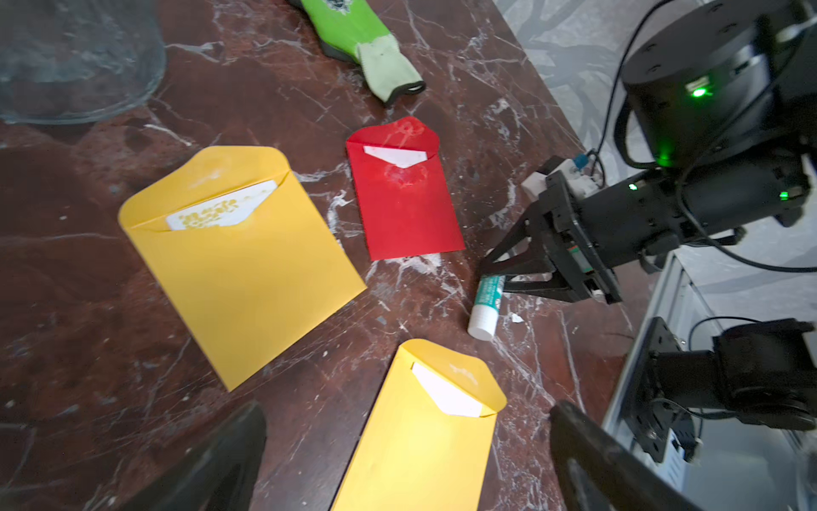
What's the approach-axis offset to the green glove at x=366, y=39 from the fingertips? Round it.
roughly 33 cm

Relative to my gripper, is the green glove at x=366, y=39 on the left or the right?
left

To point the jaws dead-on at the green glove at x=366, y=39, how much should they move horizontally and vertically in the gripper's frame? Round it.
4 cm to the left / 14 cm up

